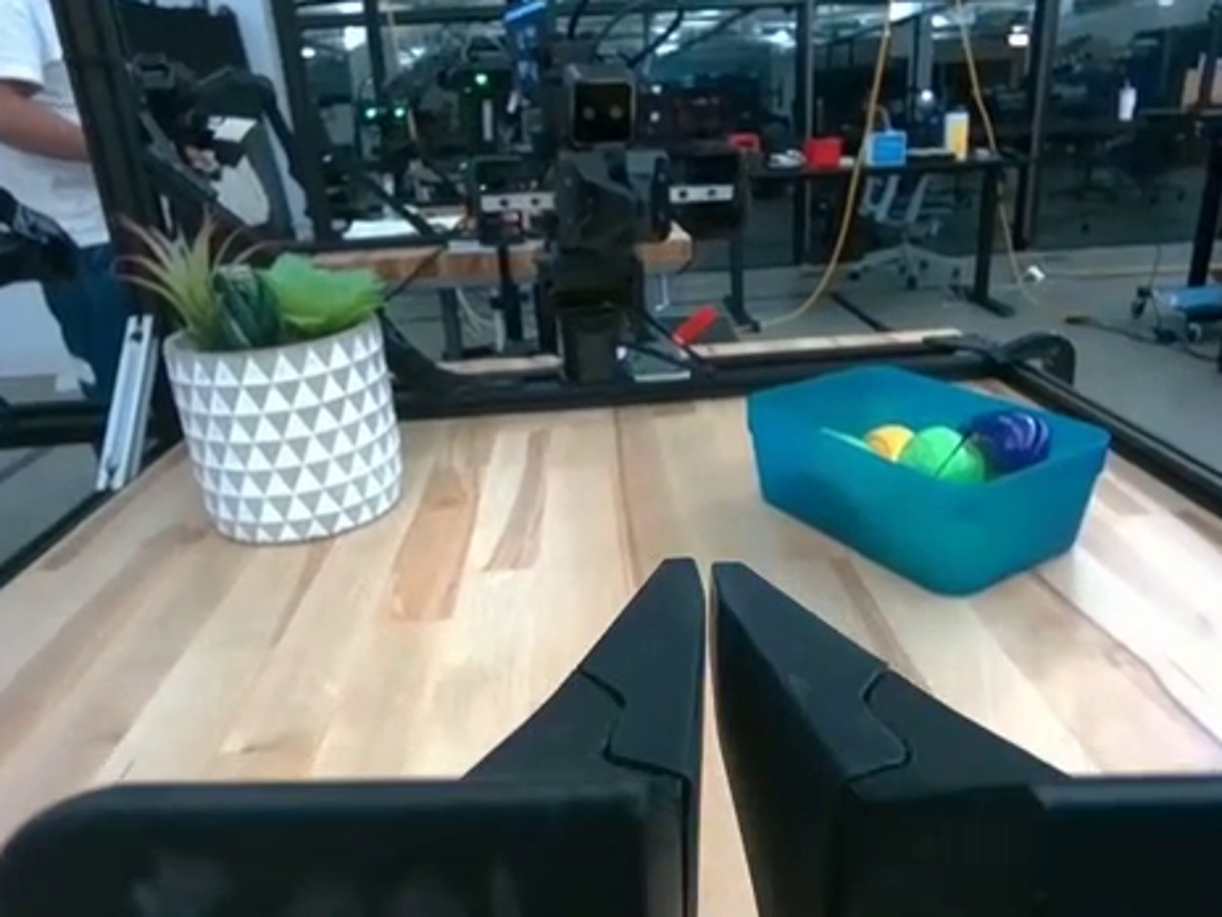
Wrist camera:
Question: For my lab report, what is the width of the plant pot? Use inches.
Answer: 4.9in

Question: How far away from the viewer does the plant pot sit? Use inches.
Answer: It's 20.0in away.

